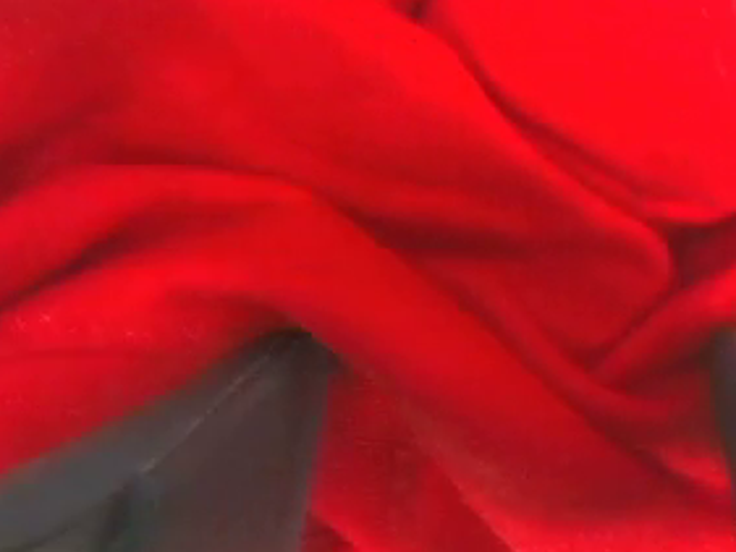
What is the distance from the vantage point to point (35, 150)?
0.416 feet

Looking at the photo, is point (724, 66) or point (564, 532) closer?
point (724, 66)

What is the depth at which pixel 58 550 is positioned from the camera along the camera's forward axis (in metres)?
0.07

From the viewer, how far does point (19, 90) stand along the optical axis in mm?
118

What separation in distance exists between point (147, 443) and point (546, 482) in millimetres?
58

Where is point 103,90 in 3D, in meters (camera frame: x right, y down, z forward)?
(-0.029, -0.021, 0.121)

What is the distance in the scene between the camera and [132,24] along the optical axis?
11.4 cm

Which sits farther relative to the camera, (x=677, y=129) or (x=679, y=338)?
(x=679, y=338)

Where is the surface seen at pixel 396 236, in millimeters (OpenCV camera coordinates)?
(4, -5, 136)

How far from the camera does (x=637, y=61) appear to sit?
0.11m

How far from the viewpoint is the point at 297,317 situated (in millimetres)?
132

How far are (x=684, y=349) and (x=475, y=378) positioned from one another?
0.095ft

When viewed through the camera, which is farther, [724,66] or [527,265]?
[527,265]

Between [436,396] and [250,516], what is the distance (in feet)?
0.10

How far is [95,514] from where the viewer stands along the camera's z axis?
3.23 inches

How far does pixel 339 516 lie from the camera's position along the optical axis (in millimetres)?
150

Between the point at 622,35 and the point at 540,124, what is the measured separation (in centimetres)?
1.6

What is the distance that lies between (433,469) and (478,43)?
6.3 cm

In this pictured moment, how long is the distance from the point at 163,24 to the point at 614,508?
0.273ft

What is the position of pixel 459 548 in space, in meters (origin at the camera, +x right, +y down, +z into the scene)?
(0.014, 0.039, 0.150)

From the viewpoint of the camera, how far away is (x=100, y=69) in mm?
118
